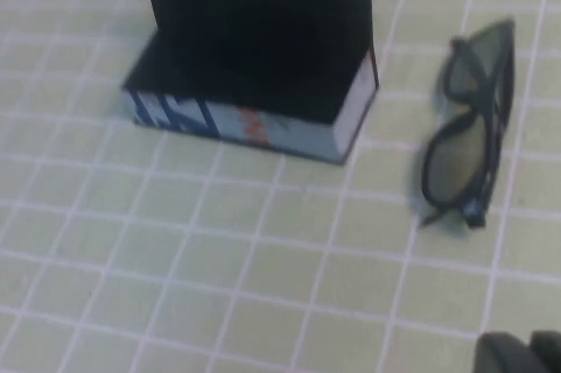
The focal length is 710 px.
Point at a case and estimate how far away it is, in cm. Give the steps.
Location: (254, 34)
Edge pixels: (135, 64), (374, 64)
Size in pixels = 374 - 135 = 239 px
True size ≈ 16.9 cm
Distance from the camera = focal length * true size / size in pixels = 710 * 16.9 / 239 = 50.2 cm
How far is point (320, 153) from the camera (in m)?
0.464
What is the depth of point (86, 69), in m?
0.598
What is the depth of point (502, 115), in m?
0.435
